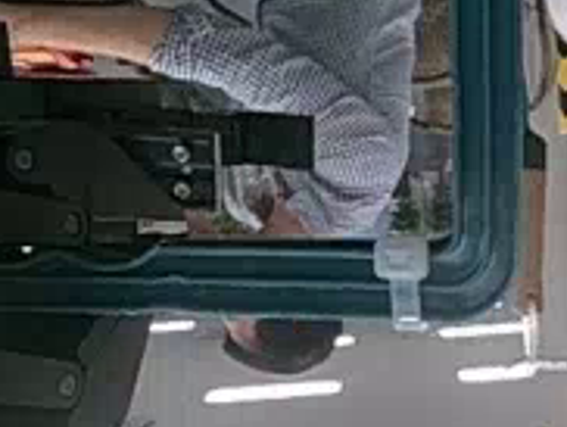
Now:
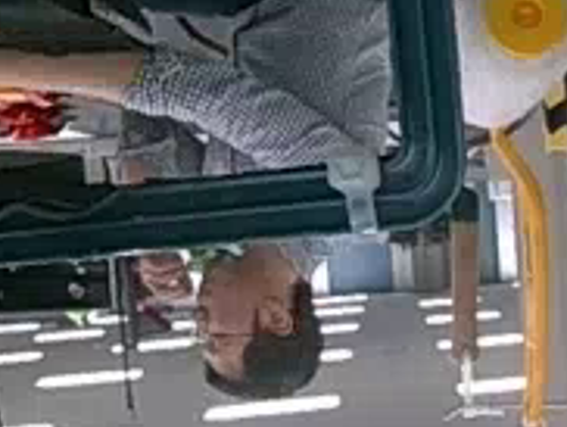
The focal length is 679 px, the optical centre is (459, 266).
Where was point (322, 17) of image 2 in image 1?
out of view
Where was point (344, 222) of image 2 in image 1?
moved
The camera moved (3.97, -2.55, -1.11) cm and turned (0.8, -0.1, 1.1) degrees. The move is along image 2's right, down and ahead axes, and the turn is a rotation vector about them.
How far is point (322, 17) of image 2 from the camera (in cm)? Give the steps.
Same point in image 1: out of view, so can't triangulate
Depth by eye ≈ 119.6 cm
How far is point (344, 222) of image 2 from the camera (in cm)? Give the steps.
Same point in image 1: it moved, so can't triangulate
Depth by eye ≈ 12.1 cm
